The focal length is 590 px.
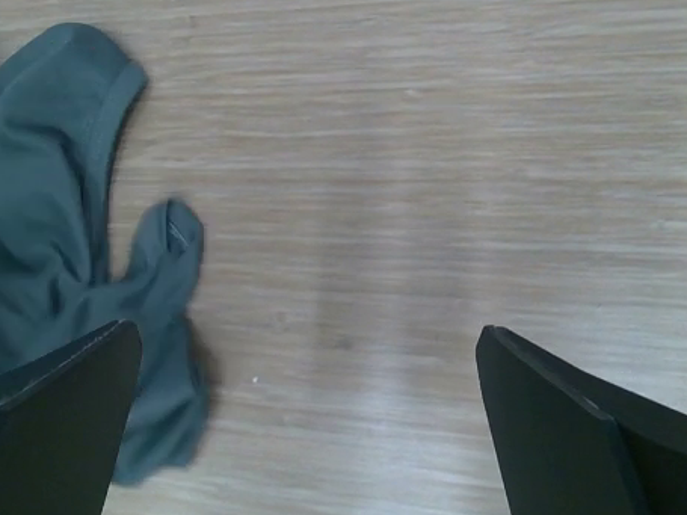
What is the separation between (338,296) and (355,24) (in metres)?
0.137

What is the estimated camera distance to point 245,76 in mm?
310

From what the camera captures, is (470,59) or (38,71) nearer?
(470,59)

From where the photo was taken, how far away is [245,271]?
30.2 cm

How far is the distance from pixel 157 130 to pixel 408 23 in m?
0.143

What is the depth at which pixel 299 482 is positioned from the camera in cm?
28.7

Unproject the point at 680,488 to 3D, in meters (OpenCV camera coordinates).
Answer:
(0.038, 0.026, 0.069)

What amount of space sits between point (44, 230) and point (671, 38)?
12.76 inches

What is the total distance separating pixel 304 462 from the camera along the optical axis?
287 millimetres

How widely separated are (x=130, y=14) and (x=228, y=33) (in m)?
0.063

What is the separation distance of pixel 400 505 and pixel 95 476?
18.9cm

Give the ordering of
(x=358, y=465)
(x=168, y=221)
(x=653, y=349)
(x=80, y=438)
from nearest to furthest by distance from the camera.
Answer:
1. (x=80, y=438)
2. (x=653, y=349)
3. (x=358, y=465)
4. (x=168, y=221)

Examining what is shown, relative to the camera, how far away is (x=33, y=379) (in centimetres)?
9.8

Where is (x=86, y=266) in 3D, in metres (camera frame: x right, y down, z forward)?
(-0.140, 0.005, 0.315)

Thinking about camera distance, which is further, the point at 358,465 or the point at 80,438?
the point at 358,465

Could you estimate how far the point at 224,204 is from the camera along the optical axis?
0.307 m

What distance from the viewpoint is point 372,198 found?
291 millimetres

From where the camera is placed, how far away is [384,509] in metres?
0.278

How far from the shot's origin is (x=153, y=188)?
317 millimetres

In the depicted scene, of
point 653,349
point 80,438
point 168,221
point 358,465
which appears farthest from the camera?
point 168,221

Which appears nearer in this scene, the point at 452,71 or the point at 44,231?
the point at 452,71

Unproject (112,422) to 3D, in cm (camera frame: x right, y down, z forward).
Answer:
(-5.1, 3.7, 12.8)

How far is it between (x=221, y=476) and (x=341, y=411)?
7.1cm
